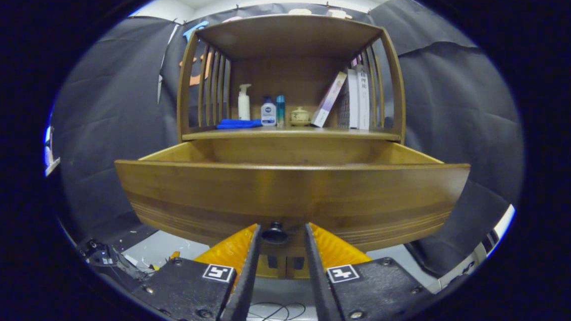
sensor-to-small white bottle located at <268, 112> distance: 24.1 inches
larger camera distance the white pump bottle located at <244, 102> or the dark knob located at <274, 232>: the white pump bottle
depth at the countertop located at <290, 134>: 13.4 inches
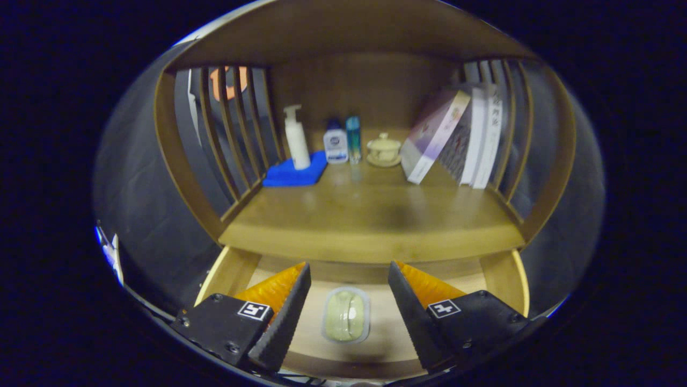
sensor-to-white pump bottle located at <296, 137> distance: 15.0 inches
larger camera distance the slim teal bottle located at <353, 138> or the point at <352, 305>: the slim teal bottle located at <353, 138>
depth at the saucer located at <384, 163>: 15.3 inches
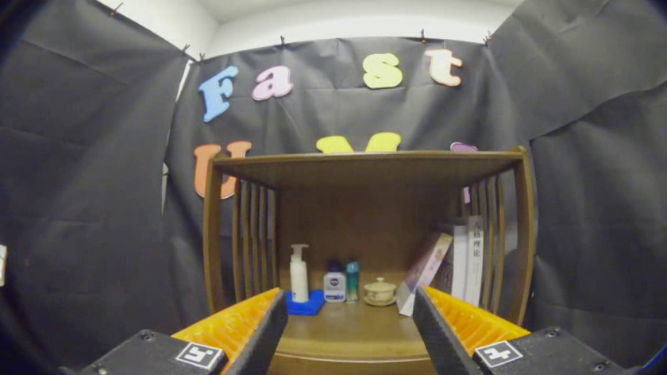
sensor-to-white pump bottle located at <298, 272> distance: 27.0 inches
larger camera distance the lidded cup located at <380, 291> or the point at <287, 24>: the point at <287, 24>
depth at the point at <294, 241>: 31.9 inches
